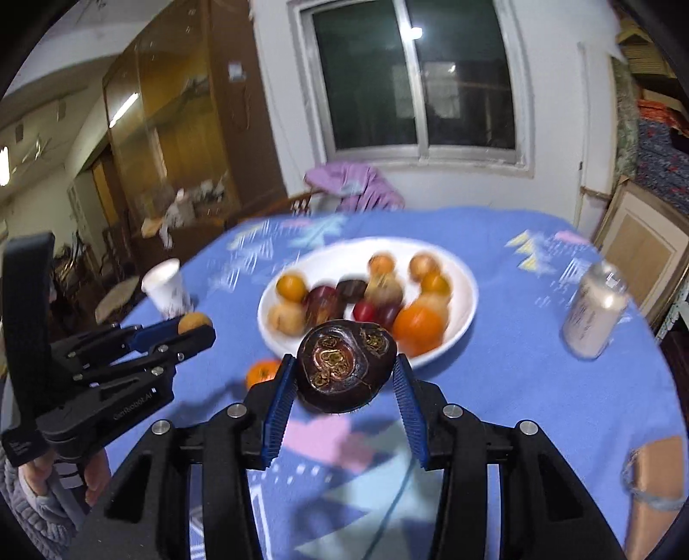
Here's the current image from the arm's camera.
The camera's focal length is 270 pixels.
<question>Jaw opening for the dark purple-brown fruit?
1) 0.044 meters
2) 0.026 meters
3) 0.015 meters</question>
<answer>1)</answer>
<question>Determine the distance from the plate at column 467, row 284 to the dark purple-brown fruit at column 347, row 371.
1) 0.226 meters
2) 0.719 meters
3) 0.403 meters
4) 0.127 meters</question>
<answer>1)</answer>
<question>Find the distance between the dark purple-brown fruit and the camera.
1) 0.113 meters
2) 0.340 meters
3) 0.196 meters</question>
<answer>1)</answer>
